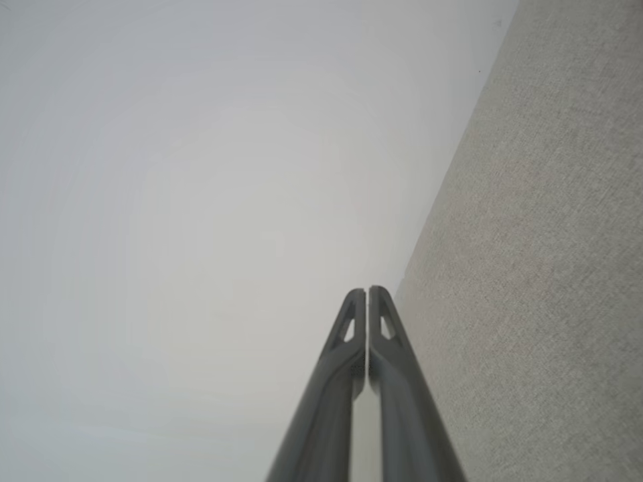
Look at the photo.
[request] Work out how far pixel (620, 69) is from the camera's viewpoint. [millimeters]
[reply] 153
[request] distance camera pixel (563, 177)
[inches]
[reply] 7.1
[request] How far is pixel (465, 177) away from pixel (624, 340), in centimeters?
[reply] 22.1
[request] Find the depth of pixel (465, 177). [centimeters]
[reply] 32.1
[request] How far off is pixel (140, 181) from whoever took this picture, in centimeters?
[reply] 49.1
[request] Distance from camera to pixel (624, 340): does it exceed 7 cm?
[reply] Yes
